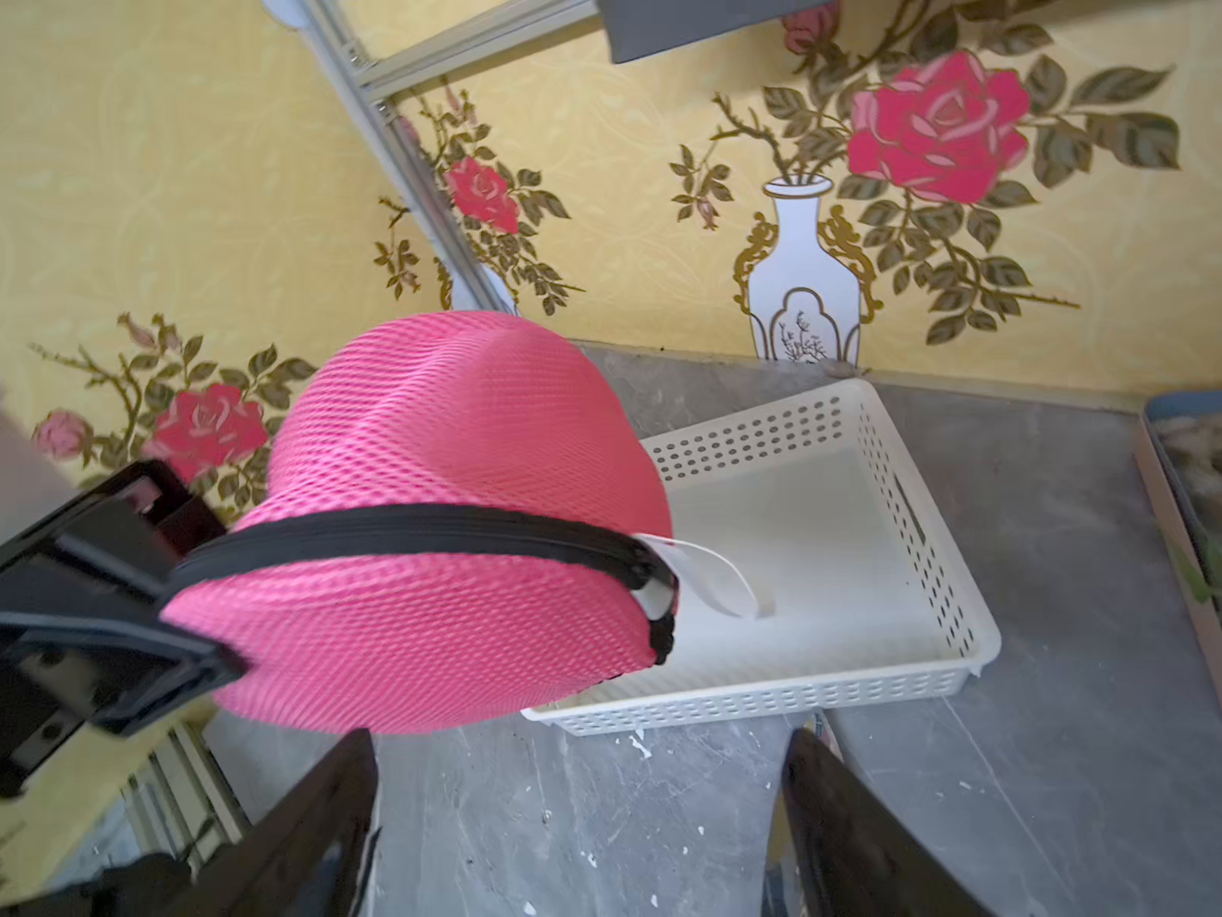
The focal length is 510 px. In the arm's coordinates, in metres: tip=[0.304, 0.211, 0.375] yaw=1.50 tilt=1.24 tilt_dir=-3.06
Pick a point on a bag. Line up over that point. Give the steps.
Bag: pixel (434, 584)
Where the gripper would land: (797, 914)
Error right in the picture ≈ -0.043 m
Error up in the picture ≈ 0.044 m
Picture right, in the arm's axes = (cos(yaw), sin(yaw)) = (cos(1.50), sin(1.50)) = (0.071, 0.997)
Picture up, in the arm's axes = (-sin(yaw), cos(yaw)) = (-0.997, 0.071)
Move = error right × picture right + error up × picture up = -0.043 × (0.071, 0.997) + 0.044 × (-0.997, 0.071) = (-0.047, -0.040) m
Goal = tip + move = (0.304, 0.211) + (-0.047, -0.040) = (0.257, 0.171) m
Distance to move = √((-0.047)² + (-0.040)²) = 0.062 m
Lined up to begin with (within 0.02 m)? 0.062 ≥ 0.02, so no
